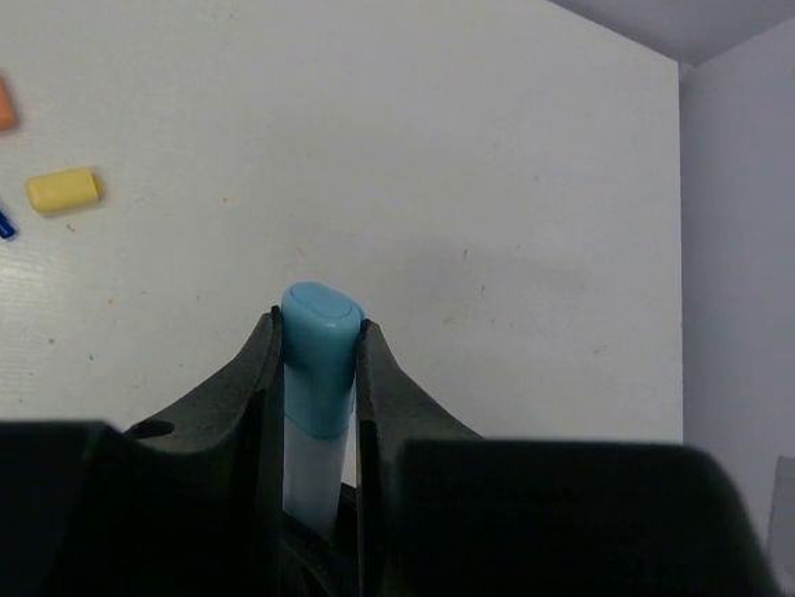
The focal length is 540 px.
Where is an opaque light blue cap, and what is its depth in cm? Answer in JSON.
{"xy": [322, 320], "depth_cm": 13.2}
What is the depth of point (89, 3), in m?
0.389
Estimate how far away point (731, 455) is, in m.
0.560
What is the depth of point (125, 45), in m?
0.395
